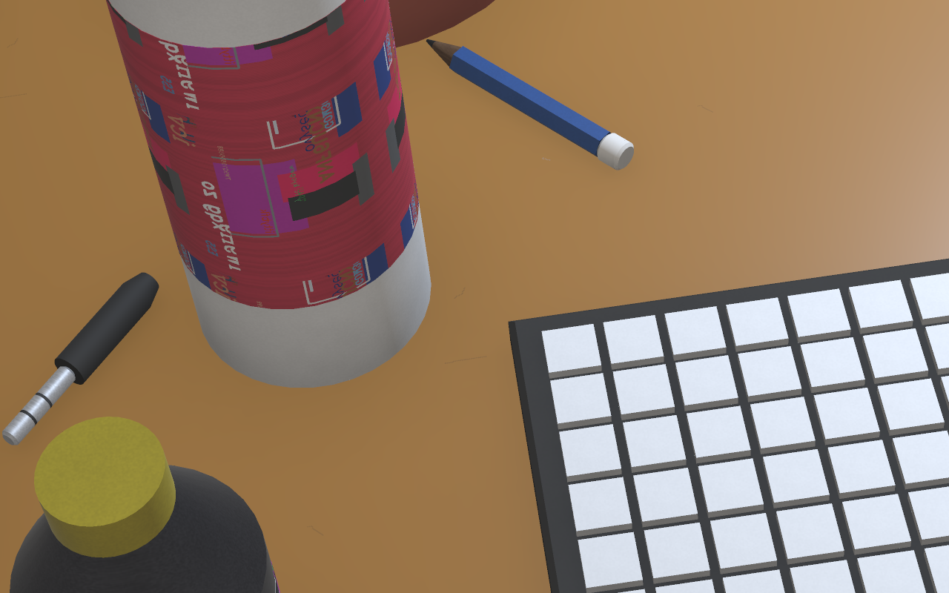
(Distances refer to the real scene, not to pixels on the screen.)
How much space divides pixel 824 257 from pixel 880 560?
12.5 cm

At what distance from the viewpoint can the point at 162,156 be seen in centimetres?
62.8

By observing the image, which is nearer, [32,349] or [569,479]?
[569,479]

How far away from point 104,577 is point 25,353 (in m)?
0.215

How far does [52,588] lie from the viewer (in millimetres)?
516

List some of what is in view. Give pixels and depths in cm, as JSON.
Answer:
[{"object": "plug", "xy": [87, 350], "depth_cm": 69.5}]

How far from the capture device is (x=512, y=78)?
75.5 centimetres

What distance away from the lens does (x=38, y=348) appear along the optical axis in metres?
0.711

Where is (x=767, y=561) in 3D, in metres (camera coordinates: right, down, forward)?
(0.082, 0.074, 0.620)

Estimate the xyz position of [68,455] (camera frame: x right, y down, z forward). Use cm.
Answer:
(-9.3, 3.6, 50.6)

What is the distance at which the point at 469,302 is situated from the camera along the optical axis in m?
0.708

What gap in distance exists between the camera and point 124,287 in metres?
0.709

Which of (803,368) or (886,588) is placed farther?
(803,368)

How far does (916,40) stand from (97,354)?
0.299 m

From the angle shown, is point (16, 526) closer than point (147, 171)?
Yes

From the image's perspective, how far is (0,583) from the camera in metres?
0.656

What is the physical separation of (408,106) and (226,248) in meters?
0.140

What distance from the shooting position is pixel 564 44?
0.777m
